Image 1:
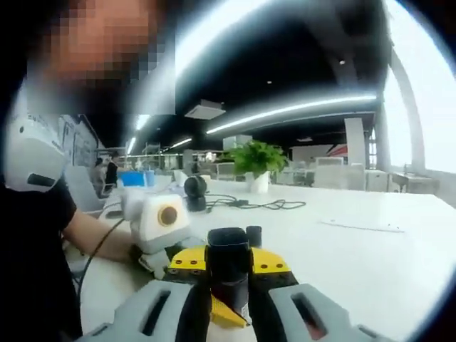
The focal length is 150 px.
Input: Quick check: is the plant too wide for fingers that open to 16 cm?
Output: Yep.
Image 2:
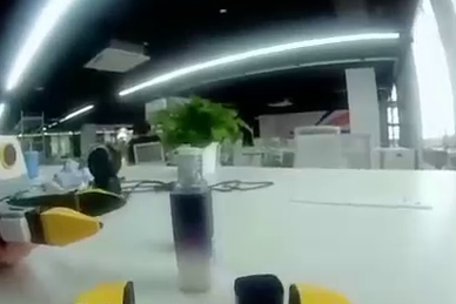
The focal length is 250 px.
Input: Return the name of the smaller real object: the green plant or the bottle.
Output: The bottle.
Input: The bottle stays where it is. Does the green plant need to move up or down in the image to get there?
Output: Down.
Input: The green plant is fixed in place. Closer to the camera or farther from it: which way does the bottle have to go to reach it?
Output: Farther.
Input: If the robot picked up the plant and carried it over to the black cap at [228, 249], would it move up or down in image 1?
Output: Down.
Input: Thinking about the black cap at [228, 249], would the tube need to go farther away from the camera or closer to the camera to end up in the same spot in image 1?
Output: Closer.
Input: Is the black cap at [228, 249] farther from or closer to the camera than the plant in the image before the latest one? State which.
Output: Closer.
